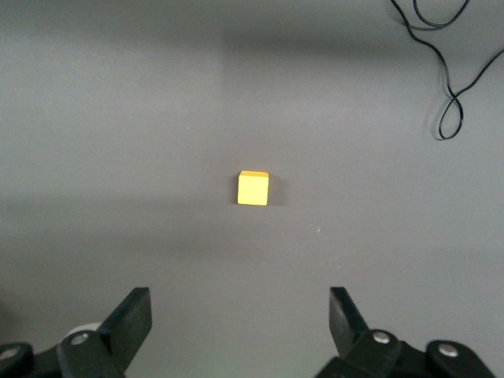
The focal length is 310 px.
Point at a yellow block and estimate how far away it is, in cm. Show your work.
Pixel: (253, 183)
Endpoints: (239, 187), (267, 189)
Apparent size = √((267 - 239)² + (189 - 187)²) = 28 px
True size ≈ 4.8 cm
Distance from the camera = focal length × true size / apparent size = 310 × 4.8 / 28 = 53.1 cm
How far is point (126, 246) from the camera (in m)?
0.607
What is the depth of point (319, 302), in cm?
62.3
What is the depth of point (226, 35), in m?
0.519
